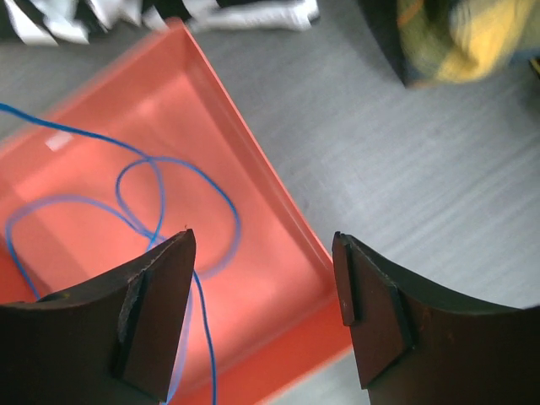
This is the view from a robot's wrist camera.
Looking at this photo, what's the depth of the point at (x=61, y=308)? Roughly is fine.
It's 0.06 m away.
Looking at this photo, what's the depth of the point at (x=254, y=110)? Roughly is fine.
It's 0.23 m away.
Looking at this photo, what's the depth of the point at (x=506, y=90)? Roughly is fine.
It's 0.24 m away.
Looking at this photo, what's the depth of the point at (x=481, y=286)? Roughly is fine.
It's 0.26 m away.
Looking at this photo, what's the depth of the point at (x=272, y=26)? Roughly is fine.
It's 0.22 m away.
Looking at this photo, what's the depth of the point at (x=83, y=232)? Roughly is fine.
It's 0.23 m away.
